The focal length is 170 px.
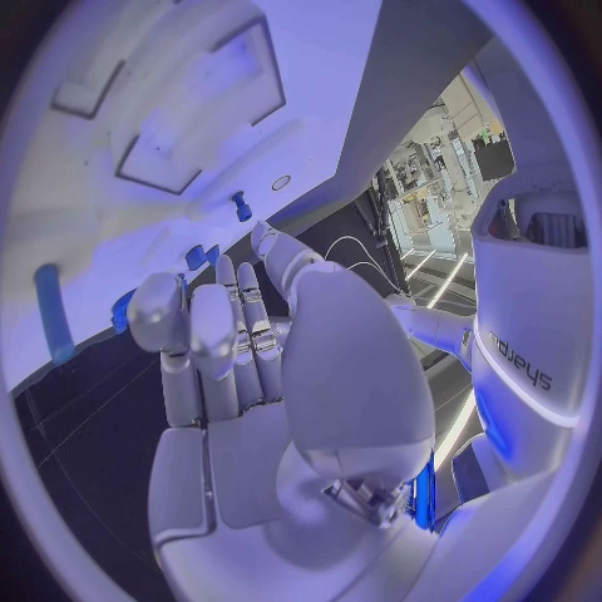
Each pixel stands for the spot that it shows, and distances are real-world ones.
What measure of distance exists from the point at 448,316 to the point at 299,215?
18.30 inches

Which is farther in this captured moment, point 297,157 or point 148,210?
point 297,157

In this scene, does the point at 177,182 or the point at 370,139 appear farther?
the point at 370,139

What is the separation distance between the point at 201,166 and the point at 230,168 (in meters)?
0.040

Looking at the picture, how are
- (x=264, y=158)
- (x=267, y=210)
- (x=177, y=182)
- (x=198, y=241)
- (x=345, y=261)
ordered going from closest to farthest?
1. (x=177, y=182)
2. (x=264, y=158)
3. (x=198, y=241)
4. (x=267, y=210)
5. (x=345, y=261)

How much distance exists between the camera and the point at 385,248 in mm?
663

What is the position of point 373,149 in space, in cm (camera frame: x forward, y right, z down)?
(21.3, 12.5, -19.3)

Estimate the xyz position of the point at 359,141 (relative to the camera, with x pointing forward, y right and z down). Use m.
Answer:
(0.166, 0.080, -0.159)

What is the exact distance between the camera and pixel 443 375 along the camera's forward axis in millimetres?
2414

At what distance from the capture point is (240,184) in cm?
12.7

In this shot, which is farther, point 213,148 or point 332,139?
point 332,139

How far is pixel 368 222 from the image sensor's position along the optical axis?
649mm

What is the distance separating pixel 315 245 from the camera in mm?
666

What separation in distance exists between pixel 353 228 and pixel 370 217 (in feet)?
0.345

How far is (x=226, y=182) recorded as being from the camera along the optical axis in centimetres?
11.2

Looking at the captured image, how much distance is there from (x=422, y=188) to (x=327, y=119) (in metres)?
3.179

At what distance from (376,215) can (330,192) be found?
44.0 centimetres

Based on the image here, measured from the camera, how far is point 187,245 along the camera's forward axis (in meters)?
0.158

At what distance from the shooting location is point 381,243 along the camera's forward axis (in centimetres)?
65.3

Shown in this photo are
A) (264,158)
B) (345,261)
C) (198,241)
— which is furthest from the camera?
(345,261)

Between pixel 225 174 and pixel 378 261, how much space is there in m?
0.699

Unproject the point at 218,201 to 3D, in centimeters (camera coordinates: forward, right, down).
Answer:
(12.9, -6.6, -6.9)

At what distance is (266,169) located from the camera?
13.0cm
